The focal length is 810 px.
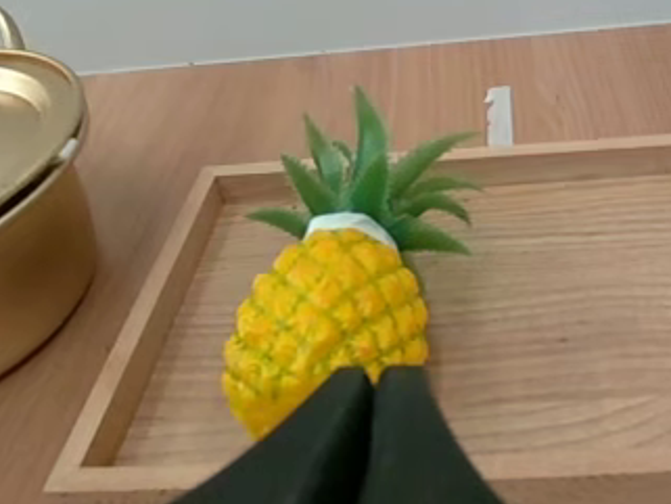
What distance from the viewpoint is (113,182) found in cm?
42.2

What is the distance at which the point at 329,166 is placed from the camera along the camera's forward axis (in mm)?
286

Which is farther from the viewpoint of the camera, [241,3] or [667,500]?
[241,3]

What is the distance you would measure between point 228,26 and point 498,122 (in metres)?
0.186

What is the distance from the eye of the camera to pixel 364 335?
22.0cm

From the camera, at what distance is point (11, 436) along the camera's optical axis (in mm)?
306

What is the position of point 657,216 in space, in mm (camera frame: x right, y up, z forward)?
(127, 14, 306)

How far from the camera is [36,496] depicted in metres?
0.283

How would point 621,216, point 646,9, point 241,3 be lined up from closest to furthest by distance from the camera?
point 621,216, point 646,9, point 241,3

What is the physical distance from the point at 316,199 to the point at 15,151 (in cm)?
11.9

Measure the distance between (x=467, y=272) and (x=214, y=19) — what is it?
264 millimetres

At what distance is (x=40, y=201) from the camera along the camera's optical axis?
0.995 ft

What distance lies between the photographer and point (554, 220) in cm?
31.8

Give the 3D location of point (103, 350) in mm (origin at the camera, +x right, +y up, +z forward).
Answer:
(-86, -36, 330)

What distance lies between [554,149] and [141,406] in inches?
7.33

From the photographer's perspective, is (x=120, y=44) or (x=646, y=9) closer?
(x=646, y=9)

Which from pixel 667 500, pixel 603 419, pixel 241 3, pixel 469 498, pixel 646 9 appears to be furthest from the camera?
pixel 241 3

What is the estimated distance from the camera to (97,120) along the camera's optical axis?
0.478m

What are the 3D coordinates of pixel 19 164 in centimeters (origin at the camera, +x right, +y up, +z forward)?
(-10.9, 3.2, 30.3)

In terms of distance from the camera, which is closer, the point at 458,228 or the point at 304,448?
the point at 304,448

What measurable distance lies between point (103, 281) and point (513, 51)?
25.1 centimetres

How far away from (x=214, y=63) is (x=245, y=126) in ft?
0.286

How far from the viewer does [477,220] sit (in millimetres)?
329
